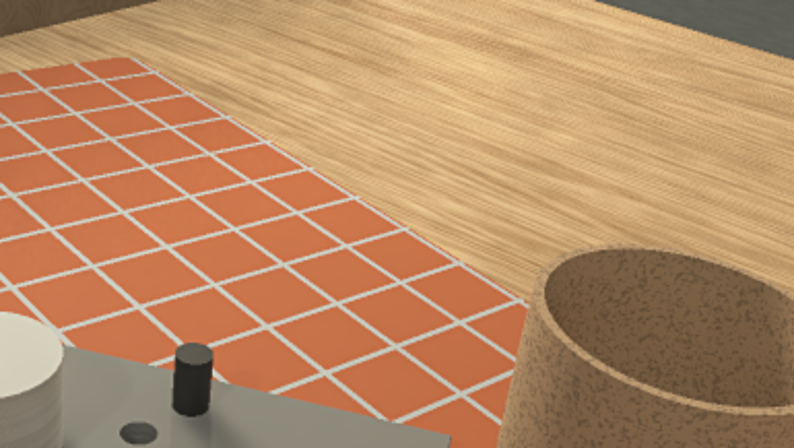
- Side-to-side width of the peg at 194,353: 0.013 meters
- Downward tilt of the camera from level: 26°
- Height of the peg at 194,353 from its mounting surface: 0.021 meters
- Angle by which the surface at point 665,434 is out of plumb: 0°
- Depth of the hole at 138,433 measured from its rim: 0.008 meters
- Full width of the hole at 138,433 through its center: 0.012 meters
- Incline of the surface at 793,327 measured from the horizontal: 90°
